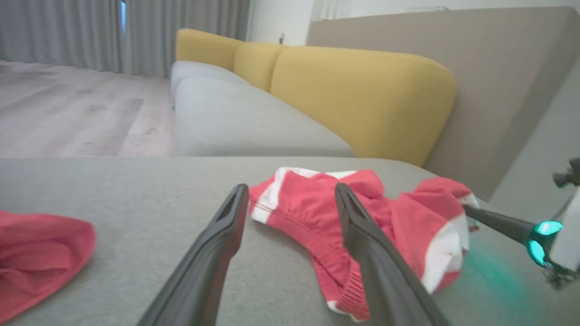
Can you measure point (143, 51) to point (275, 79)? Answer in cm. 235.4
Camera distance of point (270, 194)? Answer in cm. 25.3
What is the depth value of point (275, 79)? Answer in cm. 154.0
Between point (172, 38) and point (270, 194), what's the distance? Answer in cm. 349.7
